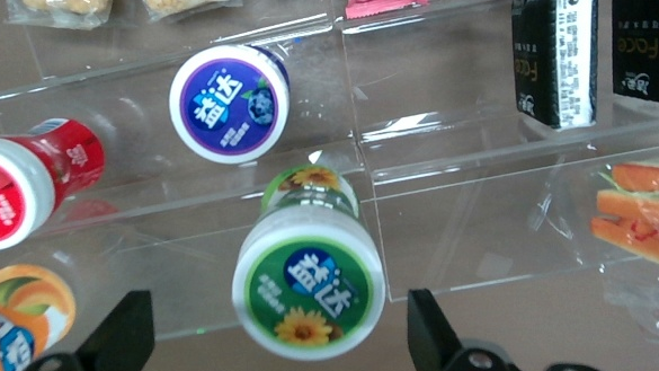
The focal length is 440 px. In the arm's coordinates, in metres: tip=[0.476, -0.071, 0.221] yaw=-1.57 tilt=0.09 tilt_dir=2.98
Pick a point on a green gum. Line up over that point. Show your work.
Green gum: at (310, 276)
Going straight down, the gripper lands at: (284, 294)
Error right in the image ≈ 0.009 m
Error up in the image ≈ 0.008 m
Image right, in the arm's axes = (cos(yaw), sin(yaw)) = (cos(-1.57), sin(-1.57)) = (0.001, -1.000)
Image up, in the arm's axes = (-sin(yaw), cos(yaw)) = (1.000, 0.001)
Move = error right · image right + error up · image up = 0.009 · (0.001, -1.000) + 0.008 · (1.000, 0.001) = (0.008, -0.009) m
New position = tip + move = (0.476, -0.071) + (0.008, -0.009) = (0.484, -0.080) m
Distance to move = √(0.008² + (-0.009)²) = 0.012 m
Lined up already (within 0.02 m)? 0.012 < 0.02, so yes
